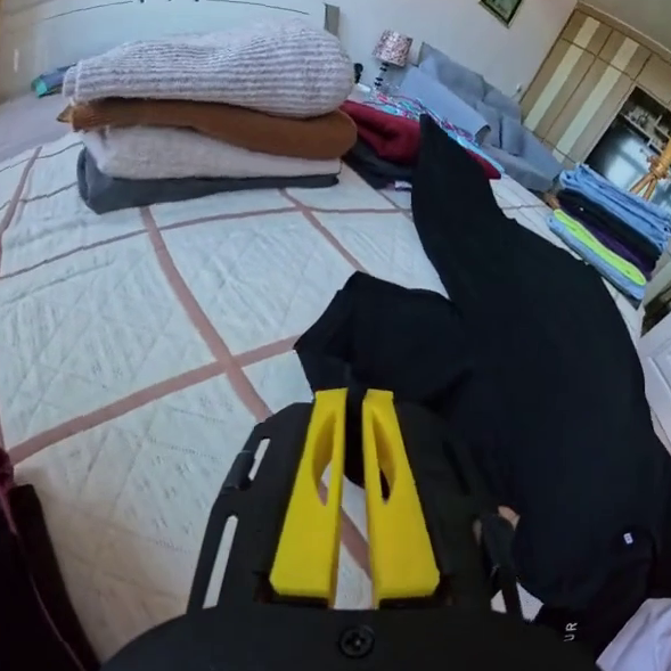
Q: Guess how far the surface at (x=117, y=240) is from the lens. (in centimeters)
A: 34.0 cm
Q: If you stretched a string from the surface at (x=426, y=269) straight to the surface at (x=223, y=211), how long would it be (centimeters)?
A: 30.6 cm
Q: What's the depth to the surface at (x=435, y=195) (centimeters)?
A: 56.8 cm
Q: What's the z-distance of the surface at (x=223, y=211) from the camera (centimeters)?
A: 42.8 cm
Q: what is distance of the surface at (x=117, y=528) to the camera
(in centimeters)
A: 16.0 cm
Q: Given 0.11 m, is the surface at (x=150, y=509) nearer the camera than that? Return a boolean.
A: false
